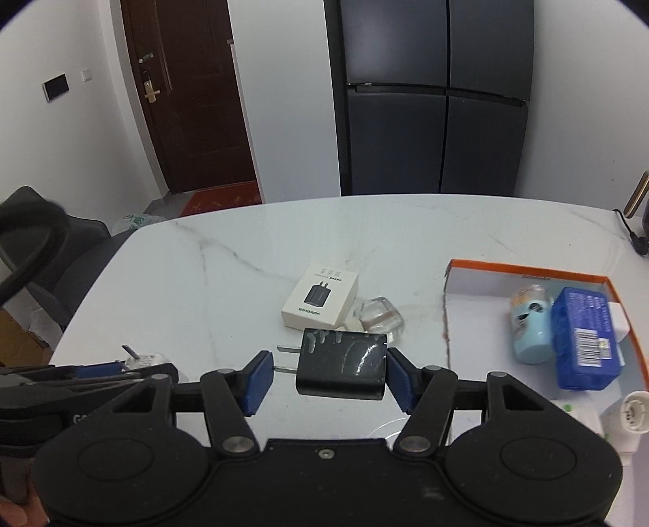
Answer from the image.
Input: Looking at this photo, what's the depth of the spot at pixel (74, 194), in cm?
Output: 120.2
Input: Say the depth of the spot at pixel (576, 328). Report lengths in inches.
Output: 7.4
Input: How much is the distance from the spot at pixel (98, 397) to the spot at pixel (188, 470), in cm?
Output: 8.3
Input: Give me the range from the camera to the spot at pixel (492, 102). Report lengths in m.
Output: 0.905
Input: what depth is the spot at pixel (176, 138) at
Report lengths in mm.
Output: 1799
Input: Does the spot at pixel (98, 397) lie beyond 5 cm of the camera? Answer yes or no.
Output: Yes
